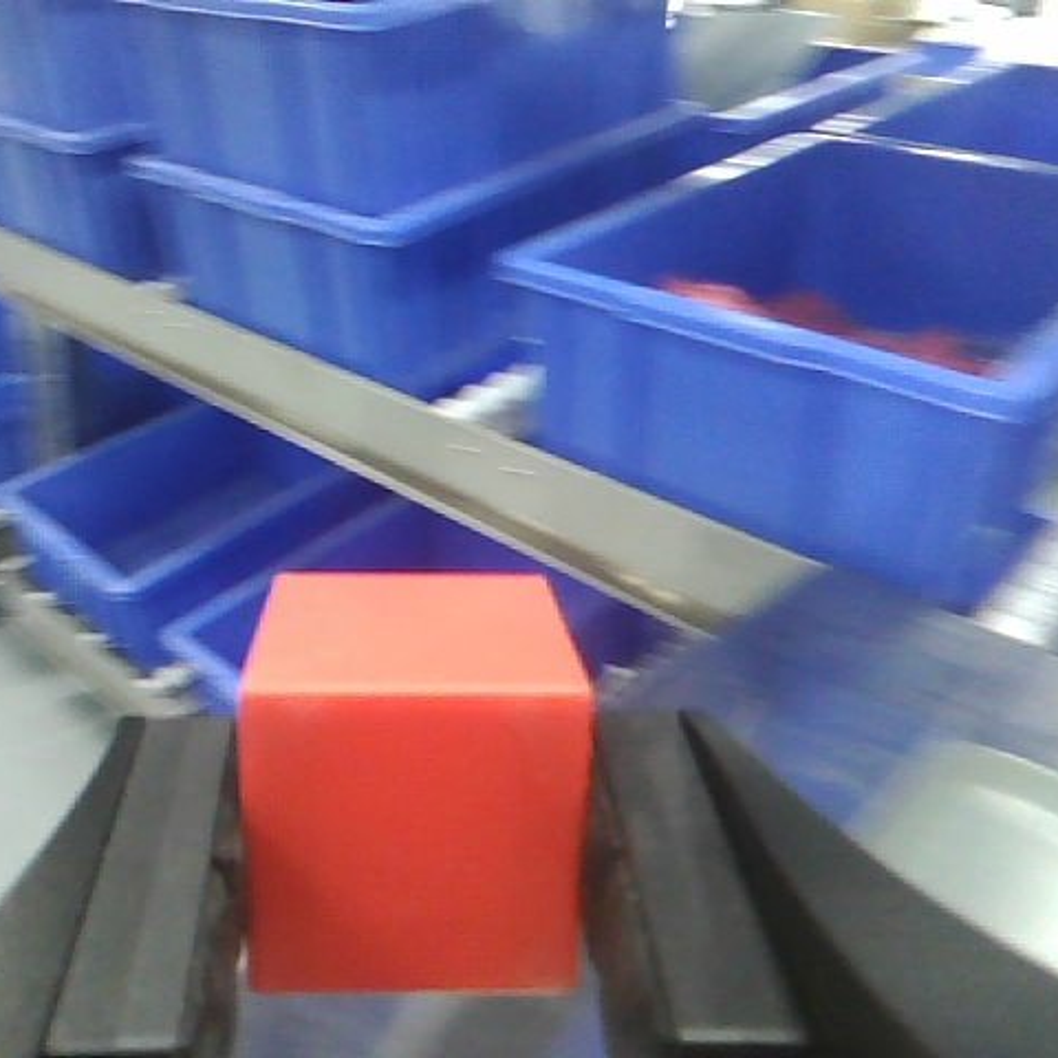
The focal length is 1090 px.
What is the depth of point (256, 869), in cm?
11.2
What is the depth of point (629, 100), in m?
1.045
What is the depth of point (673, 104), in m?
1.101
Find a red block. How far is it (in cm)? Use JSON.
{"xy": [411, 772], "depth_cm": 10.8}
